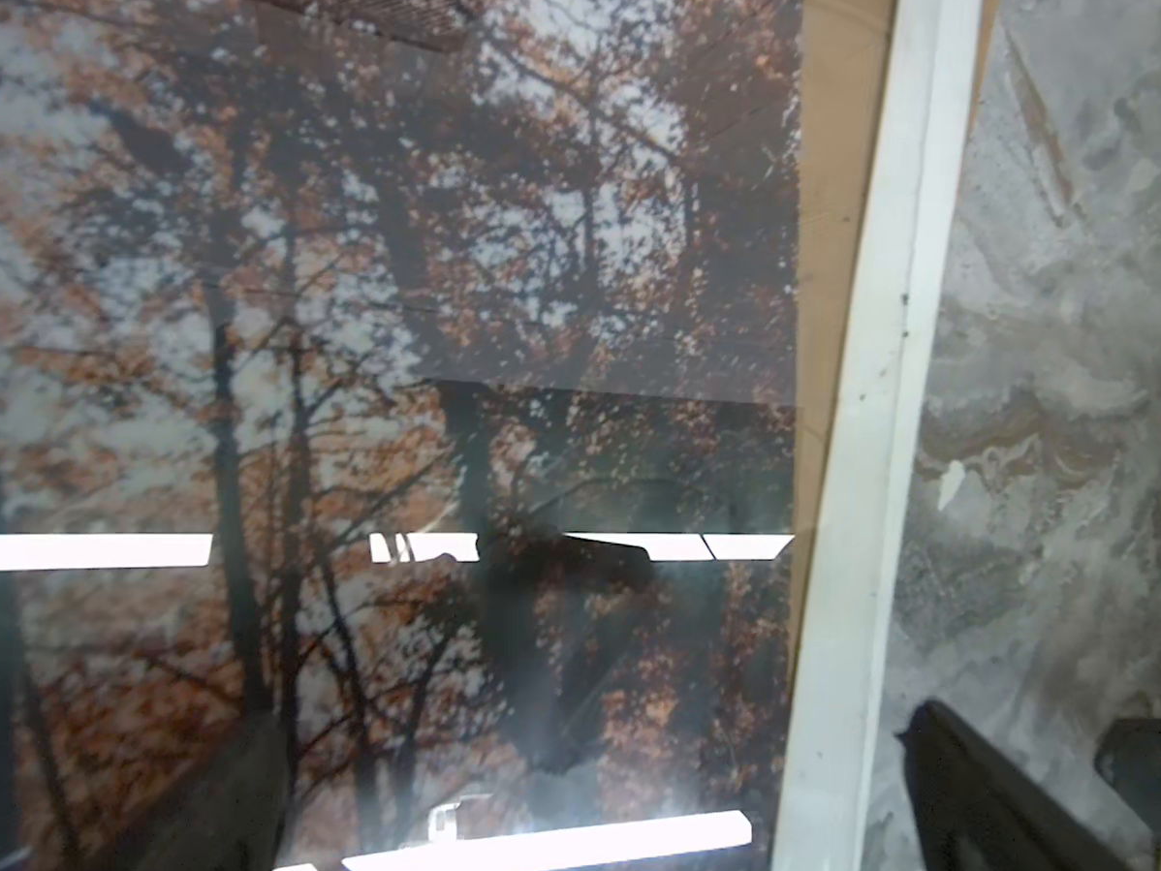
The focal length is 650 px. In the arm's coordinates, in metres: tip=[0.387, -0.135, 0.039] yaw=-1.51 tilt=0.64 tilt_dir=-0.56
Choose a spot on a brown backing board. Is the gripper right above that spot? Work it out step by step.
Brown backing board: at (840, 124)
Going straight down, the gripper lands at: (535, 684)
Gap right in the image ≈ 0.069 m
Gap up in the image ≈ 0.103 m
Image right, in the arm's axes = (cos(yaw), sin(yaw)) = (cos(-1.51), sin(-1.51)) = (0.061, -0.998)
Image up, in the arm's axes = (-sin(yaw), cos(yaw)) = (0.998, 0.061)
Move = gap right × image right + gap up × image up = 0.069 × (0.061, -0.998) + 0.103 × (0.998, 0.061) = (0.107, -0.063) m
New position = tip + move = (0.387, -0.135) + (0.107, -0.063) = (0.494, -0.198) m
Distance to move = √(0.107² + (-0.063)²) = 0.124 m
Lined up (within 0.02 m)? 0.124 ≥ 0.02, so no
